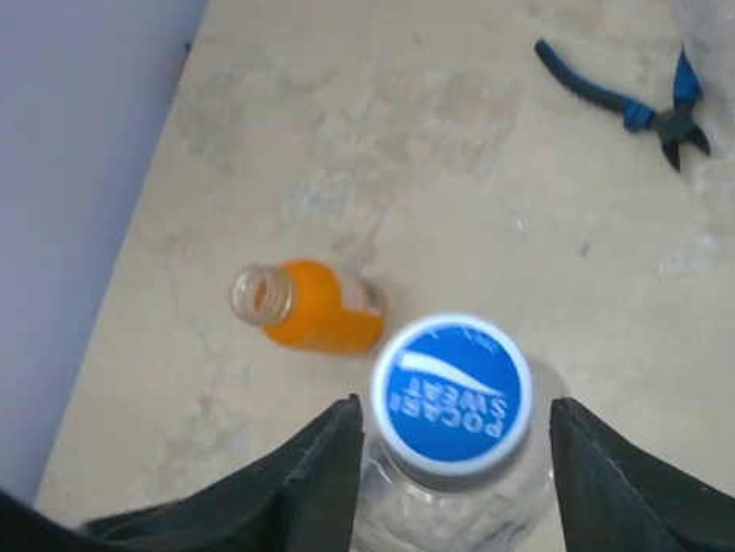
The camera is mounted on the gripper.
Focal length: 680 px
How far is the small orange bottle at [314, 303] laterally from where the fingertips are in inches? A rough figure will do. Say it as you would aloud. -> four inches to the left
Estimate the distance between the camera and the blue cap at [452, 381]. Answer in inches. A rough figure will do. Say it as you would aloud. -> five inches
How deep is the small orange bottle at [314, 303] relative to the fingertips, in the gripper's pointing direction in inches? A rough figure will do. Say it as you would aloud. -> nine inches
